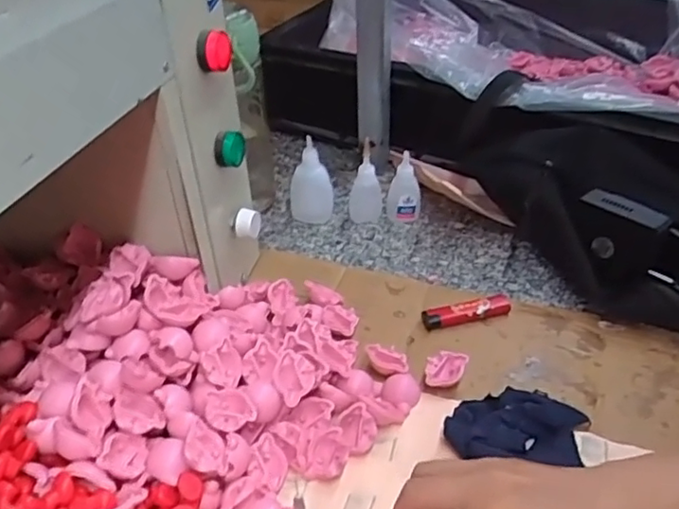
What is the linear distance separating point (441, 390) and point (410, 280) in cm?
13.9

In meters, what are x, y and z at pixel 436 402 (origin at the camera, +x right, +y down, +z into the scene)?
(0.071, 0.109, 0.463)

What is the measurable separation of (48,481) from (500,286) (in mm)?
393

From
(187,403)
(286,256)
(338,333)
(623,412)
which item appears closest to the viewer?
(187,403)

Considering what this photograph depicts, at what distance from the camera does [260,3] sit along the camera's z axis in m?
1.18

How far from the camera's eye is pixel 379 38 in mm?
624

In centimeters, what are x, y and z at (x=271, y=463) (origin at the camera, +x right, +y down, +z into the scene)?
(-4.6, 14.0, 42.0)

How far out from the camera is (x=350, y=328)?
508 mm

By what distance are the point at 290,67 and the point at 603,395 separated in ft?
1.64

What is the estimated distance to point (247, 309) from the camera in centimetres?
49.0

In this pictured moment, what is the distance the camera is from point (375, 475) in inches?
16.46

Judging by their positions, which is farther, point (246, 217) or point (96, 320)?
point (246, 217)

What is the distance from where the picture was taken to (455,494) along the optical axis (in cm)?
33.8

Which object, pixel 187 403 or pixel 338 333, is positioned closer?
pixel 187 403

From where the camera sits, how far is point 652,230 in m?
0.52

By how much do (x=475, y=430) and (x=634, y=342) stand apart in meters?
0.17

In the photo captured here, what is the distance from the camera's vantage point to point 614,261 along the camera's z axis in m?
0.55

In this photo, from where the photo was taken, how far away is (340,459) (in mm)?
414

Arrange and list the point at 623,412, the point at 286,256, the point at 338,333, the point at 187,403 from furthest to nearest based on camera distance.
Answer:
1. the point at 286,256
2. the point at 338,333
3. the point at 623,412
4. the point at 187,403

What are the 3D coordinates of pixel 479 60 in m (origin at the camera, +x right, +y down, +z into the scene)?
(0.141, -0.196, 0.632)

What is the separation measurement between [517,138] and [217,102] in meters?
0.30

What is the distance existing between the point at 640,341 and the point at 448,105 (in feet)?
1.03
